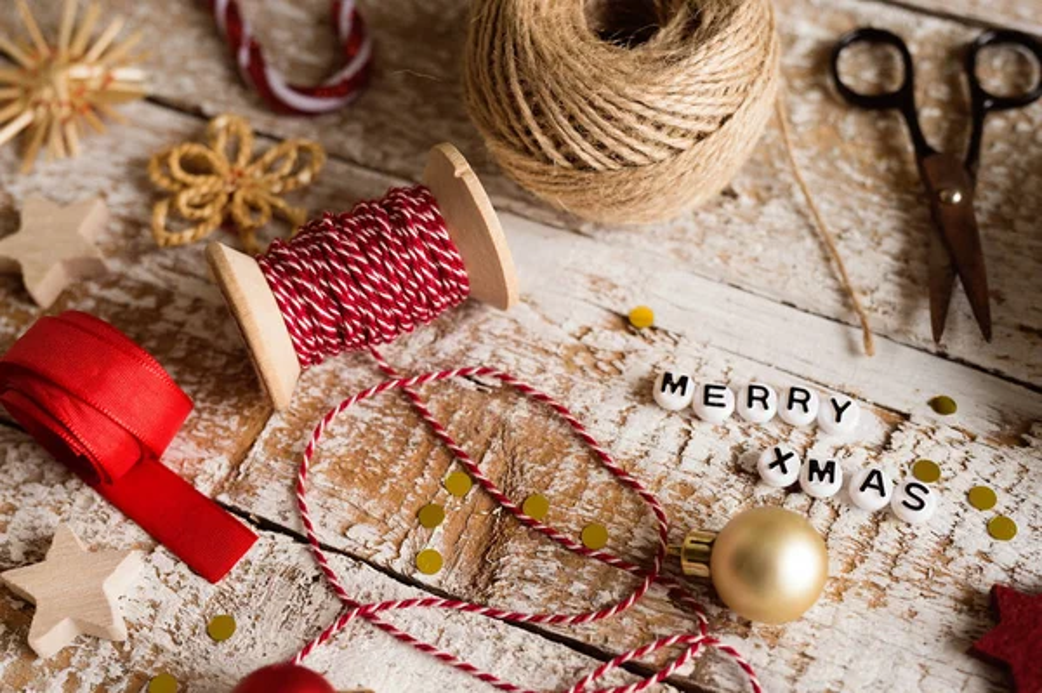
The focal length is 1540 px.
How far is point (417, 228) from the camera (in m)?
0.30
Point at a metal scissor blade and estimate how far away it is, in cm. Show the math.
Location: (959, 231)
Edges: (938, 155), (989, 341)
Span in the image = sqrt((989 - 938)**2 + (341 - 155)**2) = 193 px
Actual span ~ 4.0 cm
Distance from the camera = focal length * actual span / span in the image = 1540 * 4.0 / 193 = 31.9 cm
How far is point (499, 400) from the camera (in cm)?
31.2
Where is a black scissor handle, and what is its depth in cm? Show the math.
Location: (884, 98)
Edges: (850, 32), (931, 153)
Span in the image = sqrt((931 - 850)**2 + (153 - 32)**2) = 146 px
Actual span ~ 3.2 cm
Distance from the camera = focal length * actual span / span in the image = 1540 * 3.2 / 146 = 33.8 cm
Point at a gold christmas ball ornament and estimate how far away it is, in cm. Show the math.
Location: (761, 563)
Edges: (672, 549), (827, 575)
Span in the image = sqrt((827 - 672)**2 + (575 - 549)**2) = 157 px
Actual span ~ 2.8 cm
Distance from the camera = focal length * actual span / span in the image = 1540 * 2.8 / 157 = 27.5 cm
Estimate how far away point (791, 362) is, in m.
0.31
